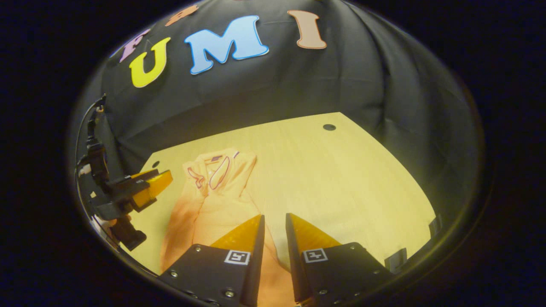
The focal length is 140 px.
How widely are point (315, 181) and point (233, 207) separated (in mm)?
207

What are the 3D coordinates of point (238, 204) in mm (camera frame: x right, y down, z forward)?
(-81, 121, 286)

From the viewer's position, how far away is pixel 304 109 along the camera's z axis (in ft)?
1.97

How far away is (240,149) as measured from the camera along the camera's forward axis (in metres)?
0.48

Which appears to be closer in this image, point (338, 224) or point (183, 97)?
point (338, 224)

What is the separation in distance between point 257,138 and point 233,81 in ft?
1.01

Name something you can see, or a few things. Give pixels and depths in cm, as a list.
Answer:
- shirt (213,192): 32.3 cm

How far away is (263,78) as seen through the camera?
1.595 feet

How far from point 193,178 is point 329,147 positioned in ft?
1.46

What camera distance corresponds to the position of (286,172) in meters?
0.36

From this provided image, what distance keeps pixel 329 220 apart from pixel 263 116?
21.44 inches

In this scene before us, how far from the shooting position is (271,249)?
0.20 metres

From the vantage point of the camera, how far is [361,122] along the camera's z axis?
61.7cm

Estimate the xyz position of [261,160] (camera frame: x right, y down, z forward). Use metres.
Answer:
(-0.038, 0.011, 0.415)

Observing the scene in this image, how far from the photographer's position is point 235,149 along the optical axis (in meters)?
0.47

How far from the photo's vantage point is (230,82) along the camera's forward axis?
0.48m

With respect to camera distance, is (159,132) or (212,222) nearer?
(212,222)

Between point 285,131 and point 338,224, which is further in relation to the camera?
point 285,131
